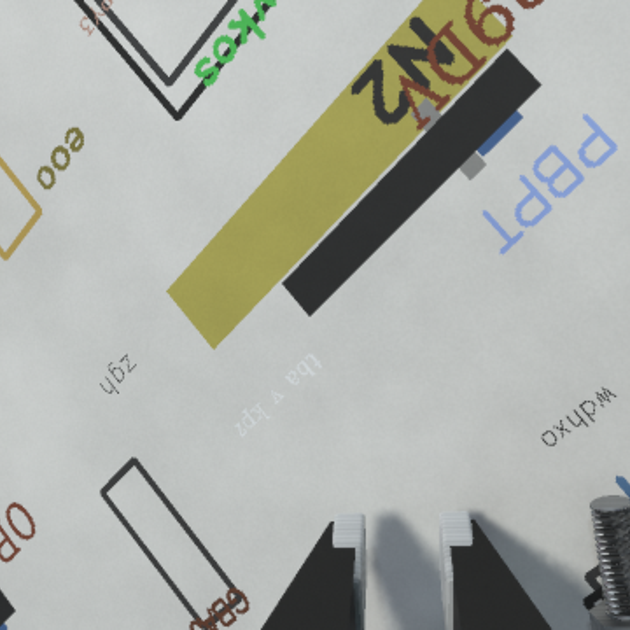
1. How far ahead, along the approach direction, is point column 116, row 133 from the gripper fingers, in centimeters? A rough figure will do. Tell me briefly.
Looks like 5cm.
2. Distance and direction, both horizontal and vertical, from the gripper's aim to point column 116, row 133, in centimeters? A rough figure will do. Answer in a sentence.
Move 7cm to the left and 8cm up to align with point column 116, row 133.
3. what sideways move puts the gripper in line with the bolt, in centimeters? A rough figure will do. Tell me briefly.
4cm to the right, roughly.
